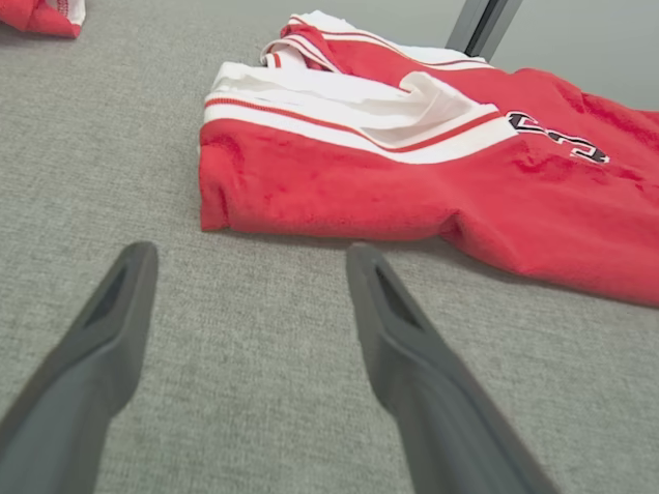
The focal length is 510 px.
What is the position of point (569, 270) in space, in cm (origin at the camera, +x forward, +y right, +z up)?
(21.9, 9.7, -1.0)

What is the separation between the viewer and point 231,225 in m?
0.187

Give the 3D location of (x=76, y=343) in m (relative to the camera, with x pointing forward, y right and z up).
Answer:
(0.075, -0.039, -0.015)

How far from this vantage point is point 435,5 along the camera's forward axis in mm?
682

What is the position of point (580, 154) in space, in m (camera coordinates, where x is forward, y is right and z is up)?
(0.309, 0.145, 0.054)

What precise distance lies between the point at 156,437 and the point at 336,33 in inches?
11.68

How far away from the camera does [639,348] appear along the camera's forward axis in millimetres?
212

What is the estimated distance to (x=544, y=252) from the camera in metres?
0.218

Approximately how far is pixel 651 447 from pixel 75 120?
0.255 m

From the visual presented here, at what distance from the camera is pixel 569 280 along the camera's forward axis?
0.220 metres

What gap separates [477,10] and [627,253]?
55.8cm

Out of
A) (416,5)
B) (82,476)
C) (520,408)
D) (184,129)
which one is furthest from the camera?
(416,5)

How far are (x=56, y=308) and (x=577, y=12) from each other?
762mm

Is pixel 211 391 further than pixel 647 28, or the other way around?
pixel 647 28

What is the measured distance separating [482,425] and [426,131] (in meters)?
0.186

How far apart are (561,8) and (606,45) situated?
88mm

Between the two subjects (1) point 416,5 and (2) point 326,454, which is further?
(1) point 416,5

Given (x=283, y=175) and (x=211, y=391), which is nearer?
(x=211, y=391)

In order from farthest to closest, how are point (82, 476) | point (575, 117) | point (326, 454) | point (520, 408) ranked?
point (575, 117) → point (520, 408) → point (326, 454) → point (82, 476)

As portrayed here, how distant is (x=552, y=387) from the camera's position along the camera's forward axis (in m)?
0.185

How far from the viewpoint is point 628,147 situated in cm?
34.3

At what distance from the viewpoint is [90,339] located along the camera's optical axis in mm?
75

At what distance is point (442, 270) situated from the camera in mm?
210
